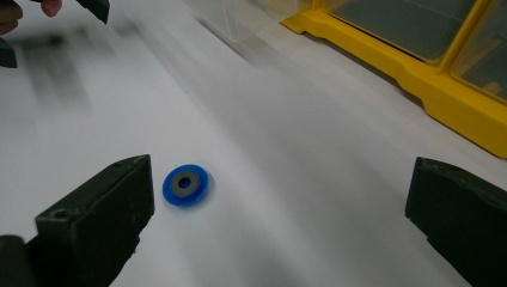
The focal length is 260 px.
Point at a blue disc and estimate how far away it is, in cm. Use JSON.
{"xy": [185, 182], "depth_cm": 16.6}
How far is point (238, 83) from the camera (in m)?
0.224
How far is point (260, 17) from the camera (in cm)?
21.7
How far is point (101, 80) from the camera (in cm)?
24.8
